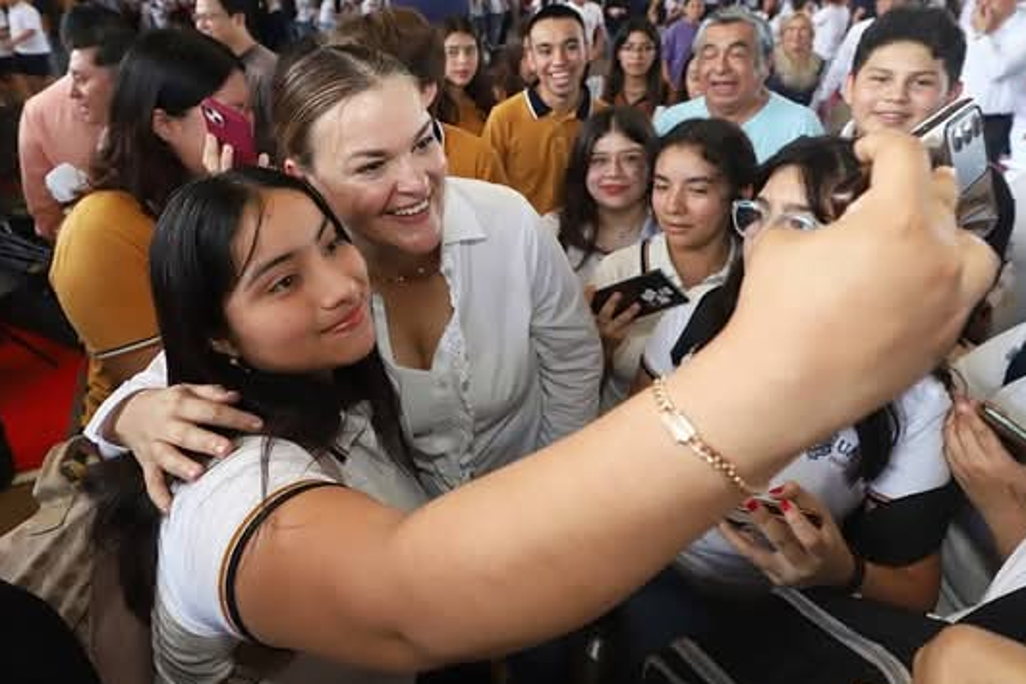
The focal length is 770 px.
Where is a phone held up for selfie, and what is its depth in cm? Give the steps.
Position in the image: (965, 161)
Edges: (945, 107), (986, 234)
Size in the image = sqrt((986 - 945)^2 + (234 - 107)^2) = 133 px
Real size: about 9.7 cm
Distance from the camera = focal length * real size / size in the image = 770 * 9.7 / 133 = 56.2 cm
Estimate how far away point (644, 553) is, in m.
0.432
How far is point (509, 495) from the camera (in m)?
0.443
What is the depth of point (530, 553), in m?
0.430
